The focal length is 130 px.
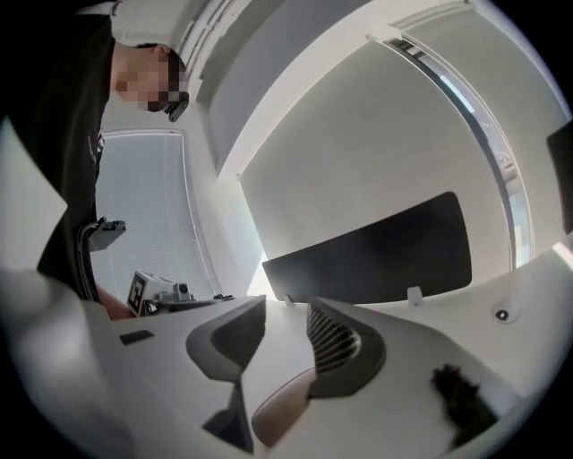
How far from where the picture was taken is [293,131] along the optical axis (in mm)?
666

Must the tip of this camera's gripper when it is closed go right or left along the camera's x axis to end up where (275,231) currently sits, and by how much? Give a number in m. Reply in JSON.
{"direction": "left", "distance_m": 0.076}

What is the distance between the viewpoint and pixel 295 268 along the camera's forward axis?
0.56m

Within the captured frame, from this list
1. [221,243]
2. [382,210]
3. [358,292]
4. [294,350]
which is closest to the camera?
[294,350]

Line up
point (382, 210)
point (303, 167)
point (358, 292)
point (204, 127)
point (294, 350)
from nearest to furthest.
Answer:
point (294, 350) < point (358, 292) < point (382, 210) < point (303, 167) < point (204, 127)

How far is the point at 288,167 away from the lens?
0.73 m

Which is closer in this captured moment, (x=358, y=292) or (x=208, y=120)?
(x=358, y=292)

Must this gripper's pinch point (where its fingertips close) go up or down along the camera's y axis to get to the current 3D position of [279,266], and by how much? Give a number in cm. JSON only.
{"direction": "down", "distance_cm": 13.0}

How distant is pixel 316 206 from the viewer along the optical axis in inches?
25.64

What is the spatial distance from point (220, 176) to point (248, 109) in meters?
0.57

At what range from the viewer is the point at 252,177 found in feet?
3.20

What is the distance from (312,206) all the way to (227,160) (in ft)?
2.42

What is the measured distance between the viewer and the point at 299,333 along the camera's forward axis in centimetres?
39.7

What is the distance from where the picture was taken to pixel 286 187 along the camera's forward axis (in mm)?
764

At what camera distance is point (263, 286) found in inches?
37.34

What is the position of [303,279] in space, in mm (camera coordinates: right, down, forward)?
(66, 210, 538)

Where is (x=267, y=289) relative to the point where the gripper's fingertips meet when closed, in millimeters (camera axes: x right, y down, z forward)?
(-148, 401, 848)

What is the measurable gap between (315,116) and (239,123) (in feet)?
1.64

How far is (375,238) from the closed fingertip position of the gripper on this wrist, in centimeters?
33.1

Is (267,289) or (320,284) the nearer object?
(320,284)

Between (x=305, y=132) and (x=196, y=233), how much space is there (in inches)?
35.78

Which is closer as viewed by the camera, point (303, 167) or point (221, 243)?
point (303, 167)

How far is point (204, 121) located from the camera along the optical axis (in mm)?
1126

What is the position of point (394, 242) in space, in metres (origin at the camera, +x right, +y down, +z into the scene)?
(0.274, 0.036, 0.294)

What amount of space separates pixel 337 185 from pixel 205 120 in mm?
1640

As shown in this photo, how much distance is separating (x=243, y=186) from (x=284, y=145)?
50.4cm

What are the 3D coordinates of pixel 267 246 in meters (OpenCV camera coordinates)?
(-0.150, 0.134, 0.966)
